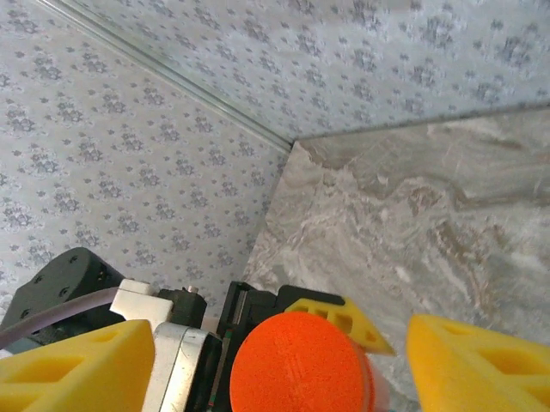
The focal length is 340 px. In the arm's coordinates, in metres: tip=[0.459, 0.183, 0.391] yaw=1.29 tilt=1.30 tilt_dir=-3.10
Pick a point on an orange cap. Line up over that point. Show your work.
Orange cap: pixel (296, 365)
Where the gripper would land: right of the image
Gap right in the image ~ -0.023 m
Gap up in the image ~ 0.002 m
Image right, in the arm's axes = (cos(yaw), sin(yaw)) = (cos(1.29), sin(1.29)) = (0.277, 0.961)
Image up, in the arm's axes = (-sin(yaw), cos(yaw)) = (-0.961, 0.277)
Move = gap right * image right + gap up * image up = -0.023 * (0.277, 0.961) + 0.002 * (-0.961, 0.277) = (-0.008, -0.022) m
New position = tip + move = (0.459, 0.183) + (-0.008, -0.022) = (0.451, 0.161) m
Distance to move = sqrt((-0.008)**2 + (-0.022)**2) = 0.023 m
Lined up before moving (within 0.02 m)? 0.023 >= 0.02, so no
